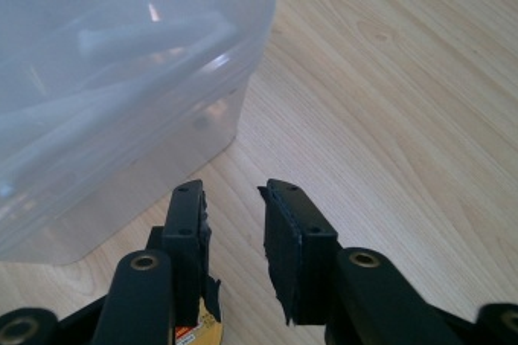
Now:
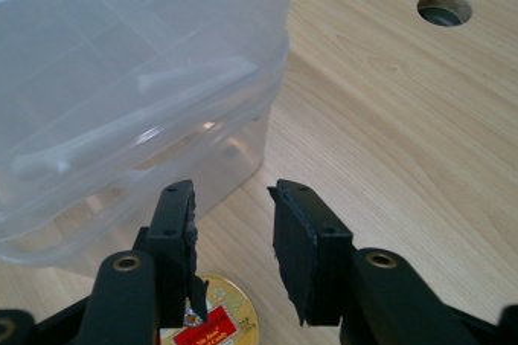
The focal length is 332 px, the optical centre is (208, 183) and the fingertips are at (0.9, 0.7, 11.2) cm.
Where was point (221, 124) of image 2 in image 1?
[192, 98]
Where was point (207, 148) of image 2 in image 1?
[176, 123]
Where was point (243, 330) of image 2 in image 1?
[205, 324]
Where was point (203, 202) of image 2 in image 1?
[168, 179]
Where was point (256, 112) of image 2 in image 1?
[233, 84]
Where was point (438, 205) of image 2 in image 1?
[414, 192]
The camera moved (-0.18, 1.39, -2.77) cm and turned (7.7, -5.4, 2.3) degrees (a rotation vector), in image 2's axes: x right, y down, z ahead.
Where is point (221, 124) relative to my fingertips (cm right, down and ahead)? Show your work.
Same point in image 1: (192, 98)
Lens distortion: small
Without the rotation = (192, 98) rotated by (-7.7, 5.4, -2.3) degrees = (221, 144)
Parallax in y = 144 - 124 = 20 px
Pixels from centre = 144 - 183 = -39 px
Depth = (focal length * move down - pixels from centre * move ahead) / parallax = (332 * 1.39 - (-39) * (-2.77)) / 20 = (461.48 - 108.03) / 20 = 353.45 / 20 = 17.7 cm
Right of the camera = (x - centre x) * depth / focal length = (221 - 208) * 17.7 / 332 = 0.7 cm
Down from the camera = (y - centre y) * depth / focal length = (124 - 183) * 17.7 / 332 = -3.1 cm
Offset = (right, down, depth) - fingertips = (0.7, -3.1, 17.7) - (0.9, 0.7, 11.2) = (-0.2, -3.8, 6.5) cm
Between the fingers? no
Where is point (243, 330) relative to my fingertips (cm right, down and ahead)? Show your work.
Same point in image 1: (205, 324)
Lens distortion: small
Without the rotation = (205, 324) rotated by (-7.7, 5.4, -2.3) degrees = (244, 380)
Parallax in y = 380 - 330 = 50 px
Pixels from centre = 380 - 183 = 197 px
Depth = (focal length * move down - pixels from centre * move ahead) / parallax = (332 * 1.39 - 197 * (-2.77)) / 50 = (461.48 - (-545.69)) / 50 = 1007.17 / 50 = 20.1 cm
Right of the camera = (x - centre x) * depth / focal length = (243 - 208) * 20.1 / 332 = 2.1 cm
Down from the camera = (y - centre y) * depth / focal length = (330 - 183) * 20.1 / 332 = 8.9 cm
Offset = (right, down, depth) - fingertips = (2.1, 8.9, 20.1) - (0.9, 0.7, 11.2) = (1.2, 8.2, 8.9) cm
Between the fingers? no
